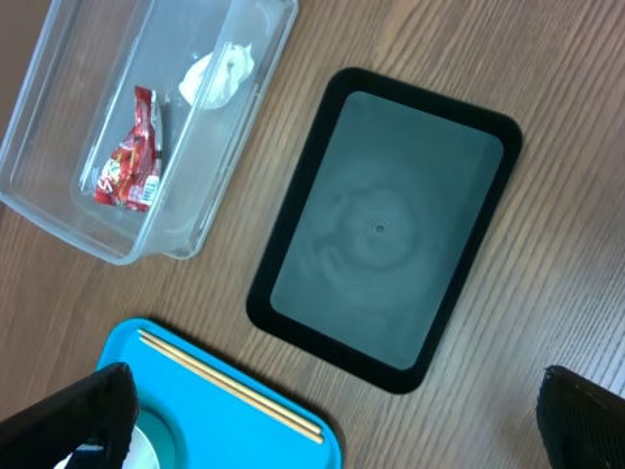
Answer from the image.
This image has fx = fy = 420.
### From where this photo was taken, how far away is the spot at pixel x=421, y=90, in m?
In camera coordinates, the spot at pixel x=421, y=90 has a depth of 0.412 m.

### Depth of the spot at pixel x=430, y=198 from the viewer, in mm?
The distance between the lens and the spot at pixel x=430, y=198 is 412 mm.

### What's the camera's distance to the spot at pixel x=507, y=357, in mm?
From the lens, the spot at pixel x=507, y=357 is about 395 mm away.

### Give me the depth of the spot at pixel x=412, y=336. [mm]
The estimated depth of the spot at pixel x=412, y=336 from the camera is 419 mm.

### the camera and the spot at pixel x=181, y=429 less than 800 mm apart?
yes

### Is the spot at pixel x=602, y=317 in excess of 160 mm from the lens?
yes

